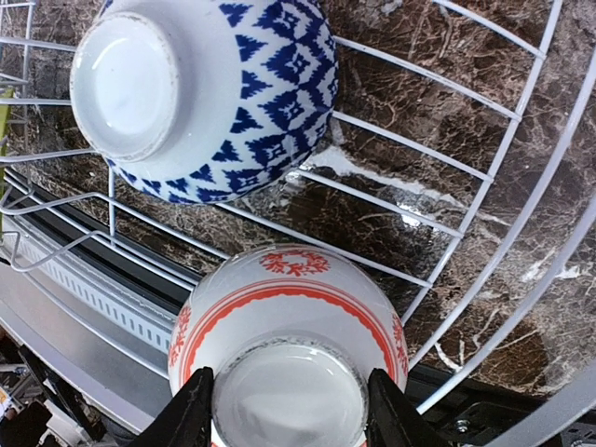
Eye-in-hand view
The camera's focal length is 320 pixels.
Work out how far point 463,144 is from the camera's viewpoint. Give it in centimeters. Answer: 13.5 cm
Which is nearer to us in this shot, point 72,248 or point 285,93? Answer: point 285,93
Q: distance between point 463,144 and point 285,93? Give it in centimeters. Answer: 9.5 cm
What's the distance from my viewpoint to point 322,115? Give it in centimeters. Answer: 11.5 cm
